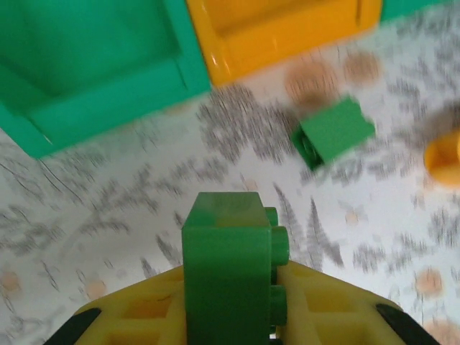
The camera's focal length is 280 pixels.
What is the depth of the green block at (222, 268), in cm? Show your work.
Physical size ≈ 2.0 cm
Opposite edges: (184, 268), (272, 268)
Apparent size = 272 - 184 = 88 px
Depth = focal length * physical size / apparent size = 280 * 2.0 / 88 = 6.4 cm
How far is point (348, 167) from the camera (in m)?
0.201
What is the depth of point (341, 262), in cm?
18.9
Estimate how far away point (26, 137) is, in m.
0.160
